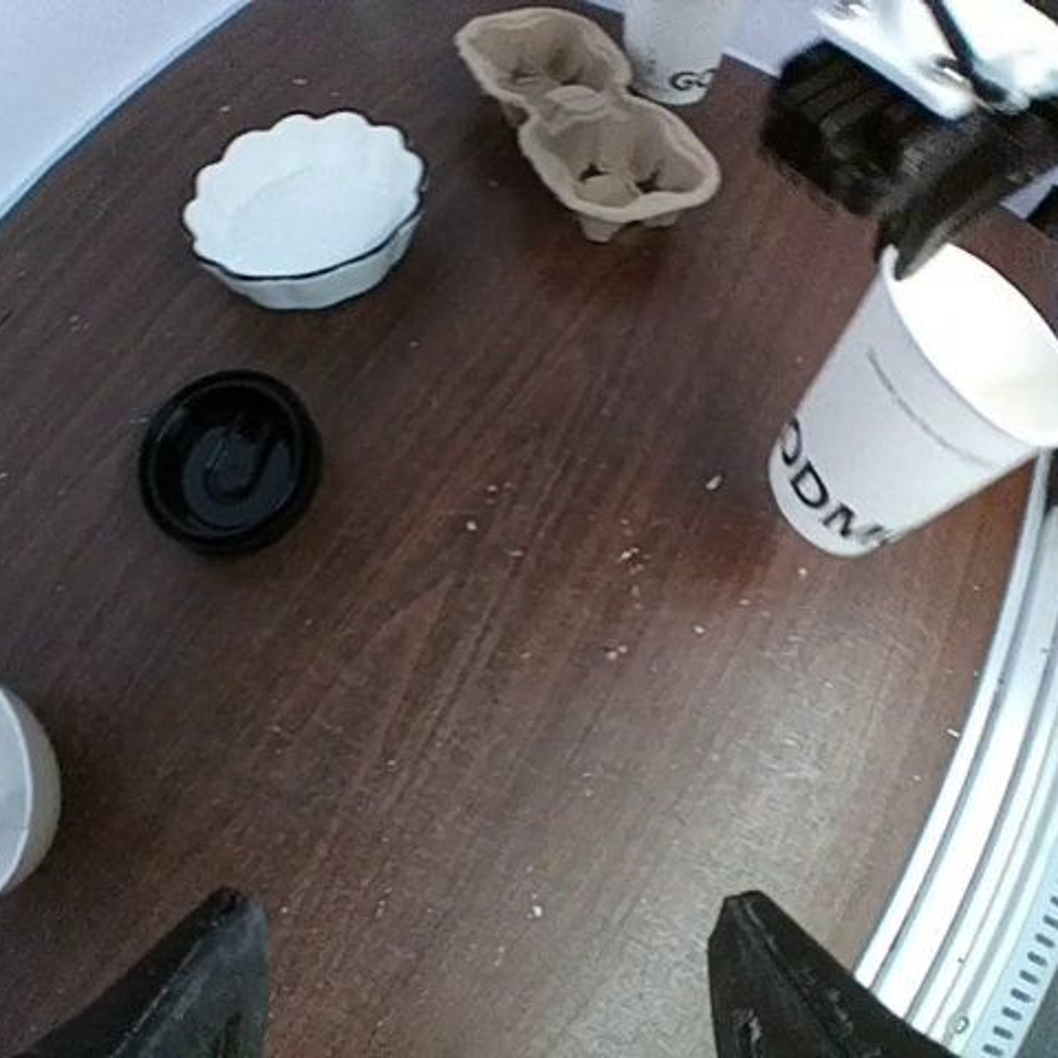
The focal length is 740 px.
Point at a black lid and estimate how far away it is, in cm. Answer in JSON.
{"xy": [230, 452], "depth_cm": 34.8}
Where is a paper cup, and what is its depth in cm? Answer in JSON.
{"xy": [944, 384], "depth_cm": 18.5}
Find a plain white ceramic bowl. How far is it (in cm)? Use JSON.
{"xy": [303, 214], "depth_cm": 40.7}
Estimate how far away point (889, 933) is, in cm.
29.3
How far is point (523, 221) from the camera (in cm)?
41.7
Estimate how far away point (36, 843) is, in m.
0.26
